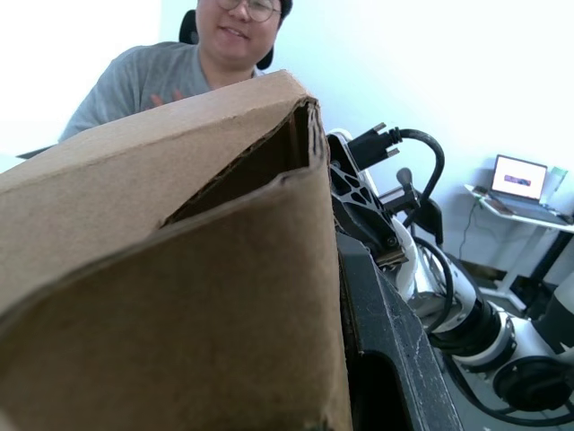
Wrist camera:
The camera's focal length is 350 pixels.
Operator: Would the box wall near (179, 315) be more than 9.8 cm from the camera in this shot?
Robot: No
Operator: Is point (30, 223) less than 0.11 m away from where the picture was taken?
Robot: Yes
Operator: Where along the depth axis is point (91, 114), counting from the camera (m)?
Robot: 0.788
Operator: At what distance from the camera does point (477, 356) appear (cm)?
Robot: 30.7
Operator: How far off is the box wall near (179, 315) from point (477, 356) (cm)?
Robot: 33.0
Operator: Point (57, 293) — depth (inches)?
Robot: 2.2
